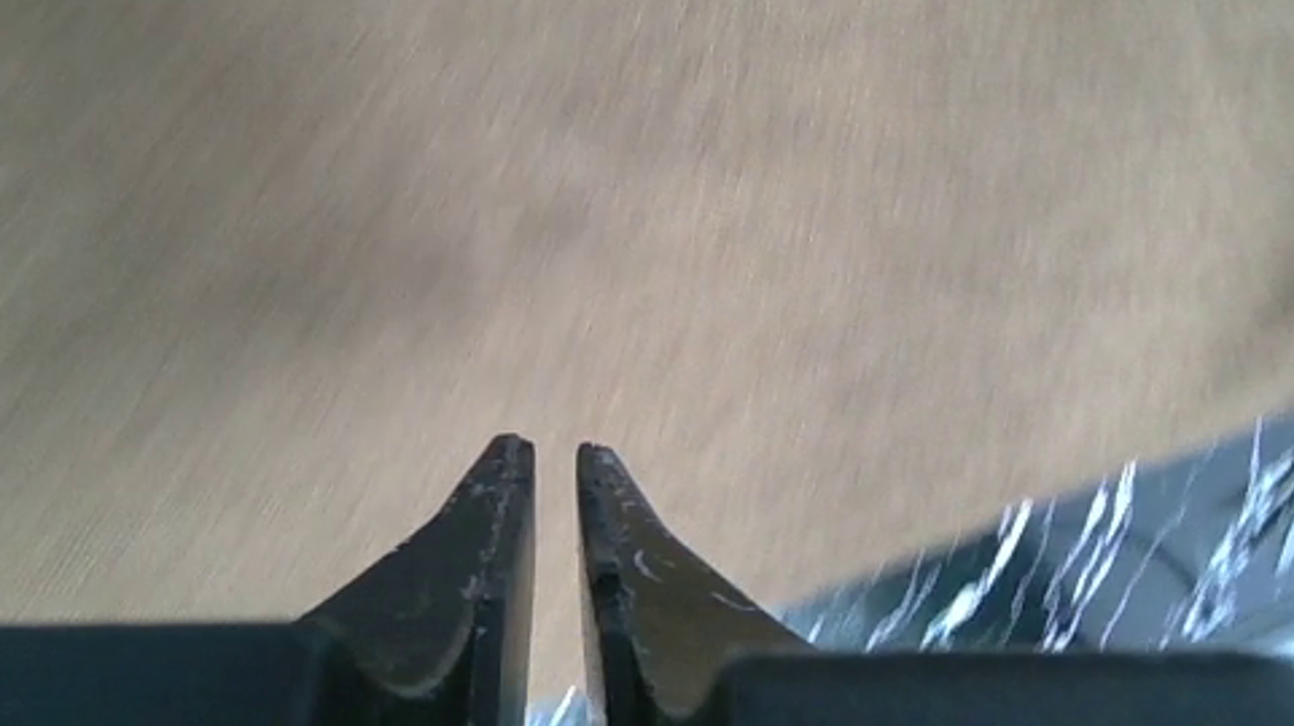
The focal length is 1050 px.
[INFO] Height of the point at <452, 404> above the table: 0.000 m
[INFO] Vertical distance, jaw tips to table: 0.037 m
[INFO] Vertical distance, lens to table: 0.140 m
